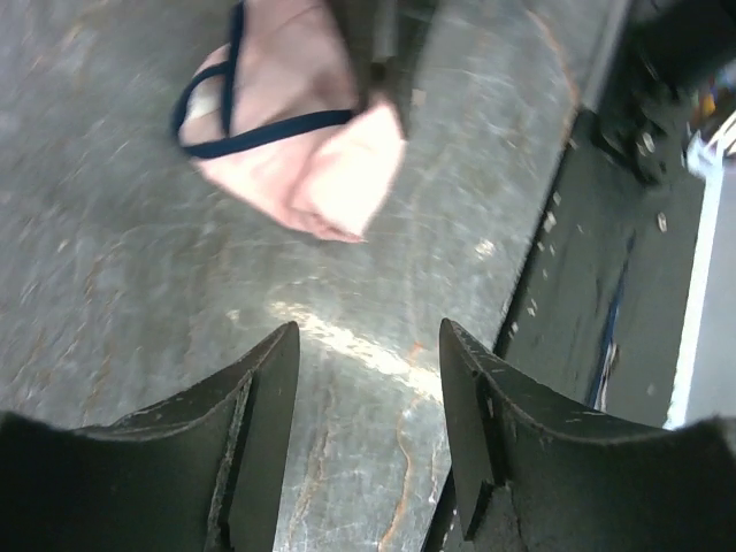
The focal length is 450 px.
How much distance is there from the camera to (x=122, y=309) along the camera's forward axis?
185 mm

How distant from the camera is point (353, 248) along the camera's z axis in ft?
0.74

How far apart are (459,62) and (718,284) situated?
9.04 inches

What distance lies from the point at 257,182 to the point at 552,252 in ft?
0.57

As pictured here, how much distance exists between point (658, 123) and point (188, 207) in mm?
310

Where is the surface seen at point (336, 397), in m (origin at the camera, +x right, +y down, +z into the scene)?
(-0.017, 0.054, 0.205)

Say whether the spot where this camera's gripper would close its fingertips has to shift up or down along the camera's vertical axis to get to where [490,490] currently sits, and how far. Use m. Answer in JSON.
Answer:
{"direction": "down", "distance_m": 0.022}

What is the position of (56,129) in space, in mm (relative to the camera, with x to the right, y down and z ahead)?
(-137, -64, 193)

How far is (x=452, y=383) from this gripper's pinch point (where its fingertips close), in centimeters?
3.5

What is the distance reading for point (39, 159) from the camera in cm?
18.8

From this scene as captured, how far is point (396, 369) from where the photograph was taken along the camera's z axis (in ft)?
0.72

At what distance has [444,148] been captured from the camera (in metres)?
0.26

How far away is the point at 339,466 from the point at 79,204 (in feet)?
0.52

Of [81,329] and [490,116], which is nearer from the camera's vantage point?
[81,329]

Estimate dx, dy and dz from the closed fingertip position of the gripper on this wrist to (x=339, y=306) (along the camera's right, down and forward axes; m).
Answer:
(-0.015, -0.005, 0.067)

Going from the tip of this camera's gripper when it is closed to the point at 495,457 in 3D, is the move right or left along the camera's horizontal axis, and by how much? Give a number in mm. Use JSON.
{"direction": "right", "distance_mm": 24}

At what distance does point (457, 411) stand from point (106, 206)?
6.66 inches

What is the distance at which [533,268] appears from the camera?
0.850 feet

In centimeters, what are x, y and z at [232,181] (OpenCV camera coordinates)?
(-6.6, -4.5, 21.0)

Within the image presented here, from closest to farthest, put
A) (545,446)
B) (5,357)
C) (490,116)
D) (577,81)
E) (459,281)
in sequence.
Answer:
(545,446) < (5,357) < (459,281) < (490,116) < (577,81)

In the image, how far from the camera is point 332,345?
0.21 meters

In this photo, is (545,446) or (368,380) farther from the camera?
(368,380)

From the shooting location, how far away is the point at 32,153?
0.19m

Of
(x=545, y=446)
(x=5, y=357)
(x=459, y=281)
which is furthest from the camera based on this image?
(x=459, y=281)

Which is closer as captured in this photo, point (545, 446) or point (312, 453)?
point (545, 446)

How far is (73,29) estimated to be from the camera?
205 mm

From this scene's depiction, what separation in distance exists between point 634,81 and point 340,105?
0.22 meters
